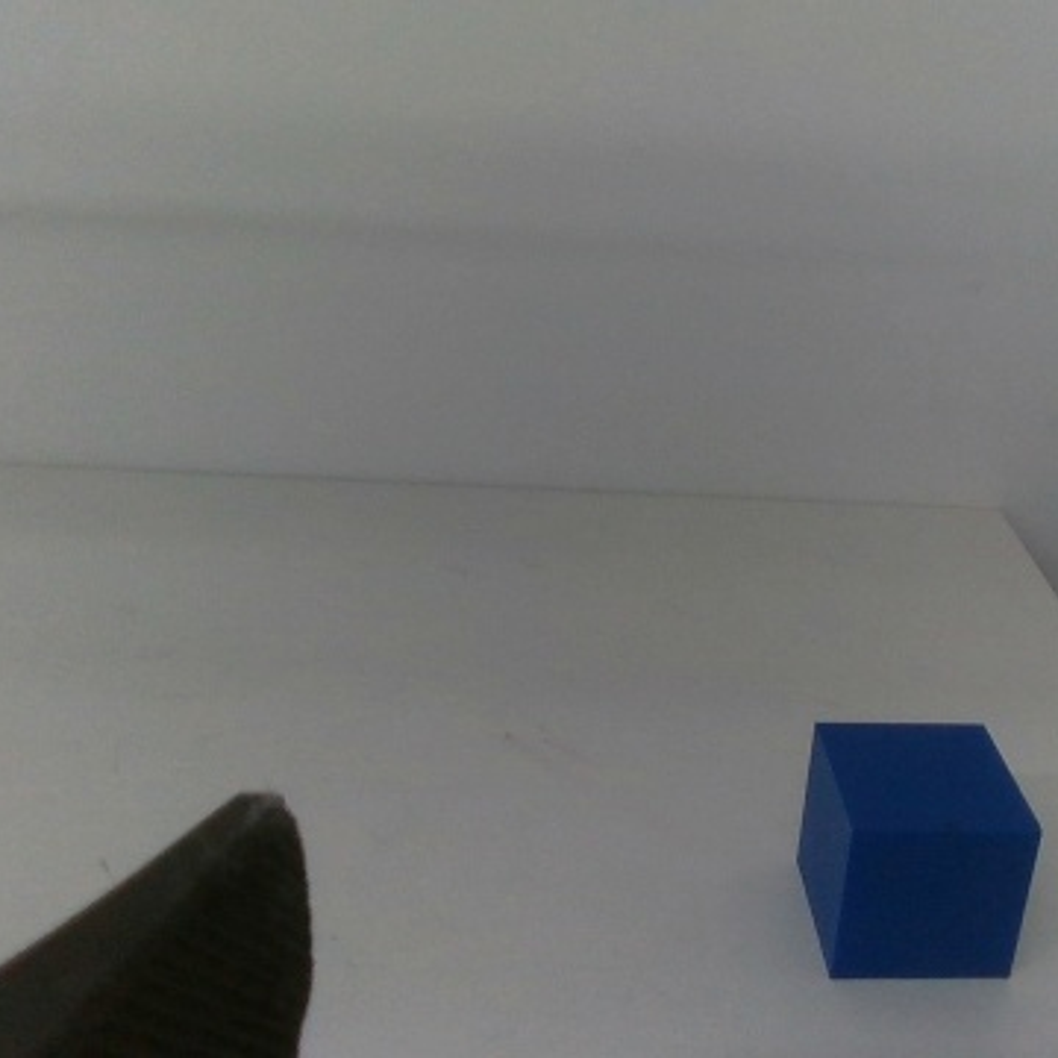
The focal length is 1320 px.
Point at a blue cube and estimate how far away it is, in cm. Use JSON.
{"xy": [918, 847], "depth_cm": 33.4}
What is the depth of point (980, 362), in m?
0.632
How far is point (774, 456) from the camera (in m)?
0.651
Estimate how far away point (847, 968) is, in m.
0.354
